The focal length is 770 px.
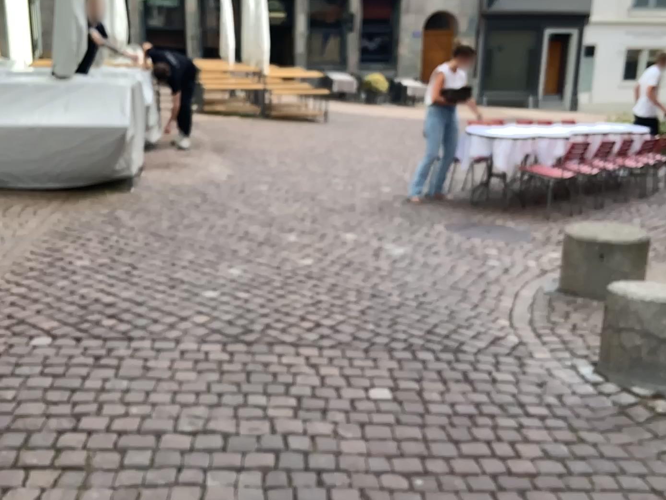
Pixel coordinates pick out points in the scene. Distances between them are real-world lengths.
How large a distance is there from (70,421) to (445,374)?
5.22ft

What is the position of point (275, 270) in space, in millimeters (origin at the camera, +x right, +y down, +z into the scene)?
(-358, 127, 4852)

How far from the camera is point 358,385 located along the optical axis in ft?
10.7

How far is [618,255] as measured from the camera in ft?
15.5

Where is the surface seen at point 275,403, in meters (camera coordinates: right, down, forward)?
(-0.22, 0.60, 3.03)

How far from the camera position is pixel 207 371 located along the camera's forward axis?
328 centimetres

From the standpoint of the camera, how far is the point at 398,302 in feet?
14.6

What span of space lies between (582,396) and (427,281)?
1759 millimetres

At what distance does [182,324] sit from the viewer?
381 centimetres

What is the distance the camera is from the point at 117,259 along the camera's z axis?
4.84 m

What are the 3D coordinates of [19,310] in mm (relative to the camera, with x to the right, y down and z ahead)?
(-1566, 300, 3845)

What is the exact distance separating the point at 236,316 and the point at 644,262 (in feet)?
8.33

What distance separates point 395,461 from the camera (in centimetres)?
266

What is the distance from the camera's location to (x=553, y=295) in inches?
190

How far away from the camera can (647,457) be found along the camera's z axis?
2.77m
